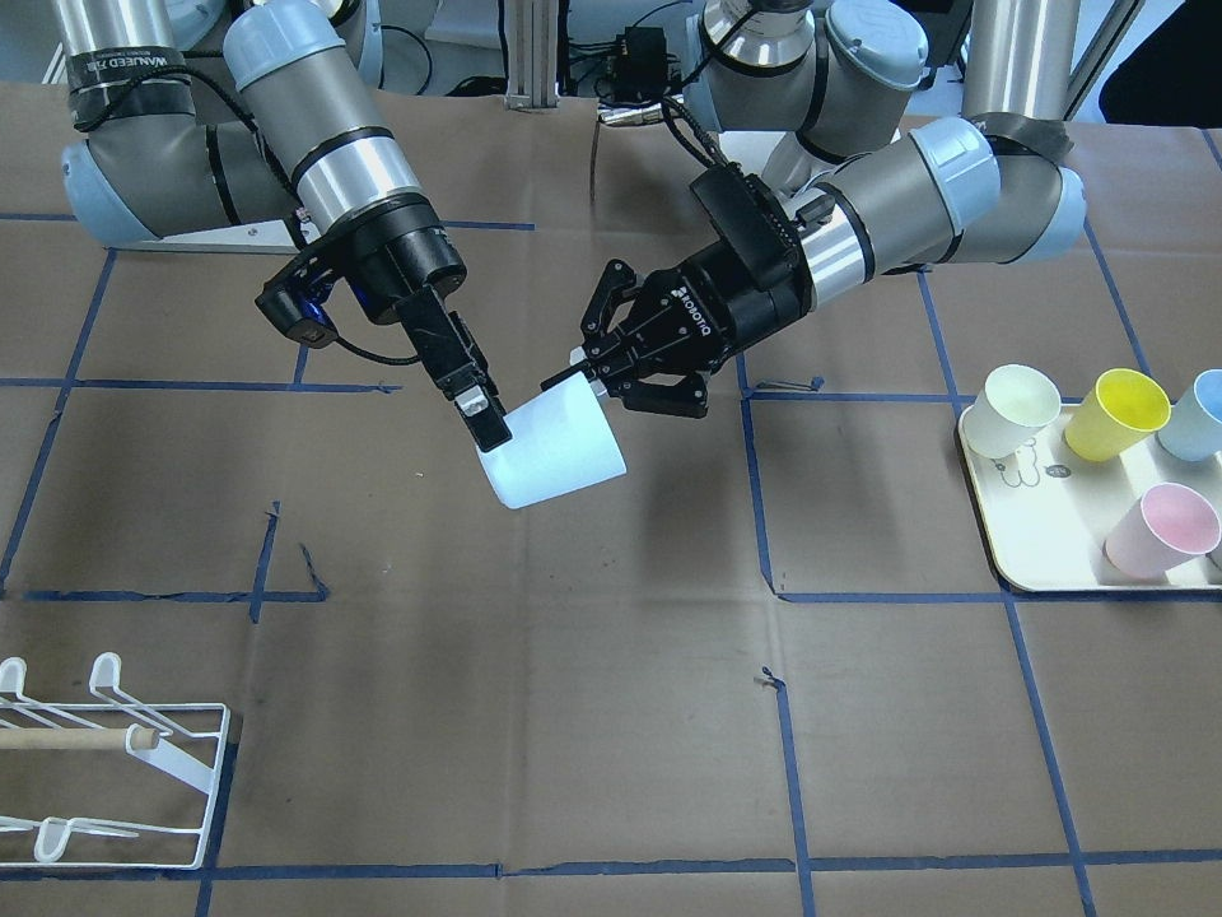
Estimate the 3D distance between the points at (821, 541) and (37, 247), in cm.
95.4
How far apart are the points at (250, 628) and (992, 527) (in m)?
0.74
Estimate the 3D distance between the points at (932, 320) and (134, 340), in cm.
91.2
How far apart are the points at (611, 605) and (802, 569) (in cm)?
19.4
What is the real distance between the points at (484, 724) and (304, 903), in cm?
19.8
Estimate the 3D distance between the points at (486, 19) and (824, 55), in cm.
164.0
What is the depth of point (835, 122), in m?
0.98
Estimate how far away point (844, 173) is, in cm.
59.5
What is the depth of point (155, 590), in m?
0.84
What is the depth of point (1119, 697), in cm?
83.4
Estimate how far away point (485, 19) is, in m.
2.31
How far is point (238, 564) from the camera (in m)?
0.86
